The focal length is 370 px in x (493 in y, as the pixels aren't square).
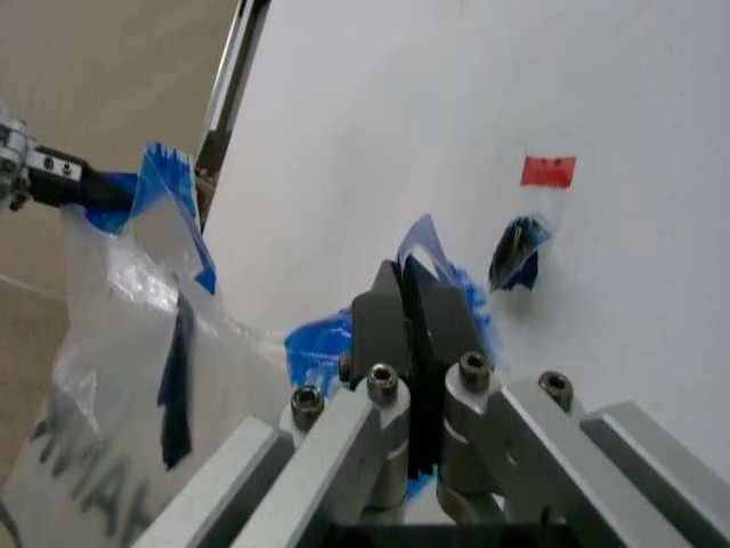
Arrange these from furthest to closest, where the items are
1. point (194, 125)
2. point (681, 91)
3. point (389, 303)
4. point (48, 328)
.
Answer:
point (194, 125) → point (48, 328) → point (681, 91) → point (389, 303)

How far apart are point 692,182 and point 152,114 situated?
212.5 cm

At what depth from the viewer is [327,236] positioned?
0.602m

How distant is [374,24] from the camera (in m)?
0.633

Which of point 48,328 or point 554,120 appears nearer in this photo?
point 554,120

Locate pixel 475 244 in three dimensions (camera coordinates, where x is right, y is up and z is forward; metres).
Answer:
(0.130, 0.025, 0.423)

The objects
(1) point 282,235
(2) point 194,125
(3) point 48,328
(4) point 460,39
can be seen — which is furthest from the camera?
(2) point 194,125

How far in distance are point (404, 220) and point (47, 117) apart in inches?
76.46

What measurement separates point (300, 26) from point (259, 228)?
35.1cm

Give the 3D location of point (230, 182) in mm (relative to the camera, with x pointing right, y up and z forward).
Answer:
(-311, 165, 889)

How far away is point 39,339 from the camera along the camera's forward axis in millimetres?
1416

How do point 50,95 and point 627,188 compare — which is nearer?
point 627,188

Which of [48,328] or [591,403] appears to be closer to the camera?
[591,403]

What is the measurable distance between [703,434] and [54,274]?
2.297 meters

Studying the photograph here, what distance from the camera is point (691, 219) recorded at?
29.7 centimetres

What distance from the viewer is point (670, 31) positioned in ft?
1.095

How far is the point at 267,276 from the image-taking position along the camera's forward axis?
0.695m

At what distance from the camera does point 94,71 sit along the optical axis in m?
1.731

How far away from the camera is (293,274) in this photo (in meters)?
0.643

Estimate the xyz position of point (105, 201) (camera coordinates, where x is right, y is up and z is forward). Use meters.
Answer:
(-0.193, 0.041, 0.280)

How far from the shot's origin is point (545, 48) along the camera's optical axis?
413 mm

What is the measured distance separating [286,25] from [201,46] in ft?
4.399

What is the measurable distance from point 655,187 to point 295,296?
19.01 inches
